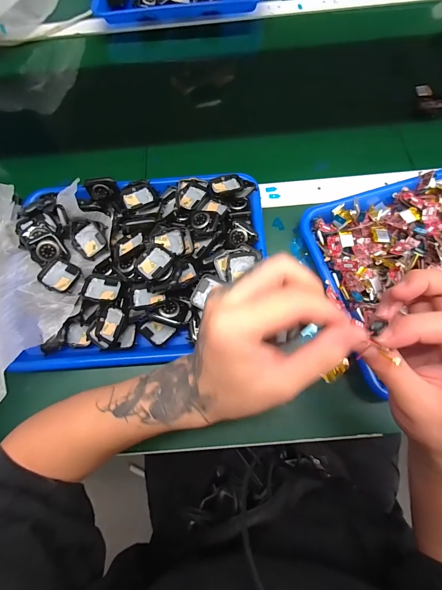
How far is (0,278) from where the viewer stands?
14.50 inches

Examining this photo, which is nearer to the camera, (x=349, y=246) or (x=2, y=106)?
(x=349, y=246)

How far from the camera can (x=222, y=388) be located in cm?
18.7

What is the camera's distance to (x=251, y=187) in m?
0.38

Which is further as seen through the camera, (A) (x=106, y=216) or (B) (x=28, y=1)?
(B) (x=28, y=1)

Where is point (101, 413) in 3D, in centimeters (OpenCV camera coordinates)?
(-9.4, 9.0, 24.5)

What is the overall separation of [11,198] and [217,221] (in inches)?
11.32

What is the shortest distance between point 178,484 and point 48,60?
90.0 cm

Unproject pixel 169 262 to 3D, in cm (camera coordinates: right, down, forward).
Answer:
(-6.0, -4.3, 34.3)

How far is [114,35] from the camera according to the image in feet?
1.83

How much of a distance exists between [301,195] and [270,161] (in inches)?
9.85

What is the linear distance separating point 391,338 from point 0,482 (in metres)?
0.32

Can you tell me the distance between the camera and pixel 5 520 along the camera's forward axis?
247 mm

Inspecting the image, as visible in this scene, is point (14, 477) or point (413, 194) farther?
point (413, 194)

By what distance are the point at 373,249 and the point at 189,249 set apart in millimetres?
232

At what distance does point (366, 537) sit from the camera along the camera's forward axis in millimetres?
365

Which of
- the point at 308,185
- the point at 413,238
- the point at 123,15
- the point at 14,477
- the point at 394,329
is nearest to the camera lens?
the point at 394,329

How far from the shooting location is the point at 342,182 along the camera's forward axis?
1.370 ft

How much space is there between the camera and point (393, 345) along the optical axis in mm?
184

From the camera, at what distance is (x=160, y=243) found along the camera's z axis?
356mm

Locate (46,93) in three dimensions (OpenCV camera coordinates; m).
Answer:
(-0.396, -0.466, 0.632)

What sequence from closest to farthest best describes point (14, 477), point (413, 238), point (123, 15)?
point (14, 477)
point (413, 238)
point (123, 15)

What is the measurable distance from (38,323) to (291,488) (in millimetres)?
381
